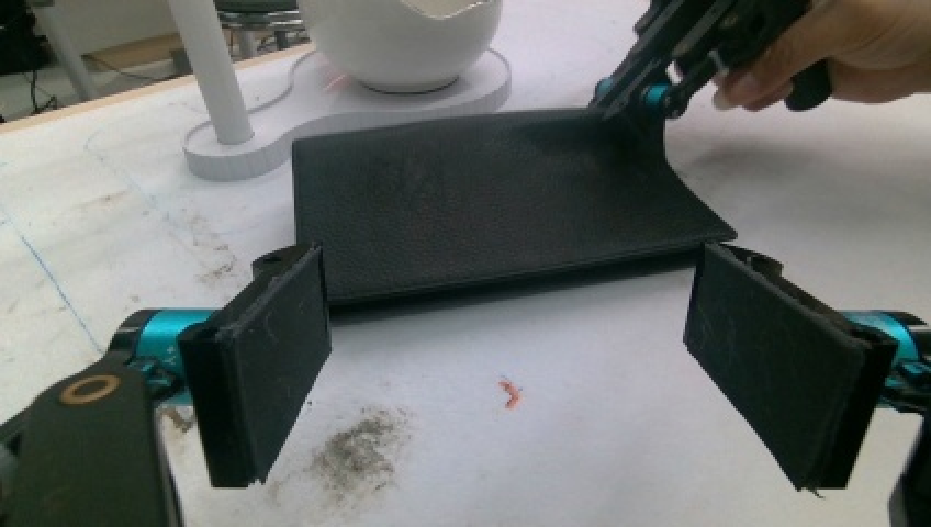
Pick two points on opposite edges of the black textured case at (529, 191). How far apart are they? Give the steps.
Actual size ≈ 19.1 cm
Opposite edges: (297, 225), (673, 171)
Size in pixels = √((673 − 297)² + (225 − 171)²) = 380 px
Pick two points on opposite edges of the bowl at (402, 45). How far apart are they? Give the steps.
Actual size ≈ 11.1 cm
Opposite edges: (317, 46), (488, 46)
Size in pixels = 488 − 317 = 171 px
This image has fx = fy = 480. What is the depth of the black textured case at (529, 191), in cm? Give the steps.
Depth = focal length × actual size ÷ size in pixels = 480 × 19.1 ÷ 380 = 24.1 cm
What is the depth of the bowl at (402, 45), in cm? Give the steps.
Depth = focal length × actual size ÷ size in pixels = 480 × 11.1 ÷ 171 = 31.2 cm
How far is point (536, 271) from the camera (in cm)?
19.5
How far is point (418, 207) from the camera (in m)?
0.224
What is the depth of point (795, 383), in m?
0.072
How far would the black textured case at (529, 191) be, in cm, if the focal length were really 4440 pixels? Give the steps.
Depth = focal length × actual size ÷ size in pixels = 4440 × 19.1 ÷ 380 = 223.2 cm
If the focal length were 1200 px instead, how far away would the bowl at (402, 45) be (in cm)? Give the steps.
Depth = focal length × actual size ÷ size in pixels = 1200 × 11.1 ÷ 171 = 77.9 cm
